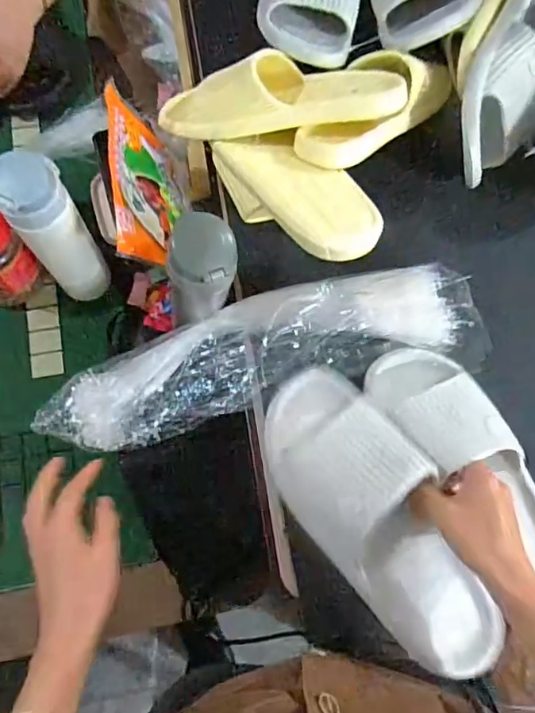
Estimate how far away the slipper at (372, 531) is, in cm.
47.4
